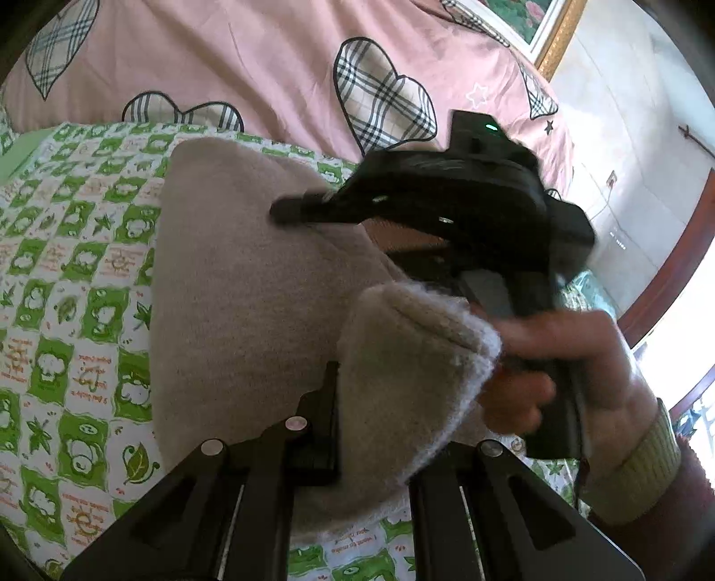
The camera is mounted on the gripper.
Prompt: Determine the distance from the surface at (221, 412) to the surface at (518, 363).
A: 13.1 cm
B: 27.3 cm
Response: A

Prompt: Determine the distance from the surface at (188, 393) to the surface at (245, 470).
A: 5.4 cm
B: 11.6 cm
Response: A

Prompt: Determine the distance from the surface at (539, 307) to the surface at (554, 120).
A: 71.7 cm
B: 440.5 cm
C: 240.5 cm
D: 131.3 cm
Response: A

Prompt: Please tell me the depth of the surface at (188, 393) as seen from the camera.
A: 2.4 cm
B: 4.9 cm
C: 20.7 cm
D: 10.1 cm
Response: D

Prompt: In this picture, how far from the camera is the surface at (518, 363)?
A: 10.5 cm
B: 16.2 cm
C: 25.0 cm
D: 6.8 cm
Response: A

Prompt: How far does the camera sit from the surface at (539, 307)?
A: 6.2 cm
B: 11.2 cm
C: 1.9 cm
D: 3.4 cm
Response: B

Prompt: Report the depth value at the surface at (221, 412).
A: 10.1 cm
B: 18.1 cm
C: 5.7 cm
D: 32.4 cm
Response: A

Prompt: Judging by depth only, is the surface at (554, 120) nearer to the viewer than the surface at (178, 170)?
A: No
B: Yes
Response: A

